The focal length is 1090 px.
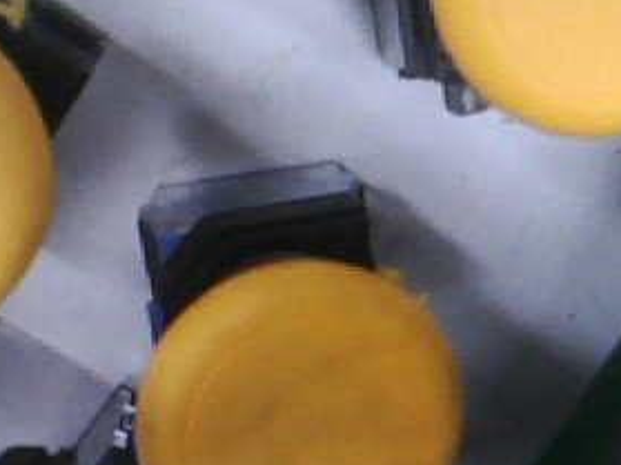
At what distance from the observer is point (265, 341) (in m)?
0.120

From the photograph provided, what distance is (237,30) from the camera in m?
0.185

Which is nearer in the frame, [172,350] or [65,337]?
[172,350]

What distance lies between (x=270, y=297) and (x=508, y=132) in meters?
0.088

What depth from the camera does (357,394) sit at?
123 mm

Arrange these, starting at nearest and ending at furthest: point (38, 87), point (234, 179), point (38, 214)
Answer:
point (38, 214), point (38, 87), point (234, 179)

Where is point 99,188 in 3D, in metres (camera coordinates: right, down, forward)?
(-0.036, -0.008, 0.189)

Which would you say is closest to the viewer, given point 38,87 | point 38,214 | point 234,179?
point 38,214

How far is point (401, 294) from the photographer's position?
0.124 metres

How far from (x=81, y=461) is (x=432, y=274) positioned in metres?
0.070

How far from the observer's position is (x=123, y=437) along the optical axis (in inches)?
7.07

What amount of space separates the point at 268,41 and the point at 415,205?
39 millimetres

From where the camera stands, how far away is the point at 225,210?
6.54 inches

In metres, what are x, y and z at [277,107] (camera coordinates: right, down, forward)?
(-0.006, -0.021, 0.189)

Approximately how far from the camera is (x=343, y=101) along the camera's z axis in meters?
0.190

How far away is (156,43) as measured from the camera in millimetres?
184

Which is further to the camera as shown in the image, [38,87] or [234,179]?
[234,179]

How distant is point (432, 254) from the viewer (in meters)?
0.199

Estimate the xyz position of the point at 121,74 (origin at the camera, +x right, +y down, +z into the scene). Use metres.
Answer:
(-0.032, -0.026, 0.185)

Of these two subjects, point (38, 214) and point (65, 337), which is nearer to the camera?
point (38, 214)

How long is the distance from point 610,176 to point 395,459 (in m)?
0.094

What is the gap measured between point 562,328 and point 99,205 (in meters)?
0.089
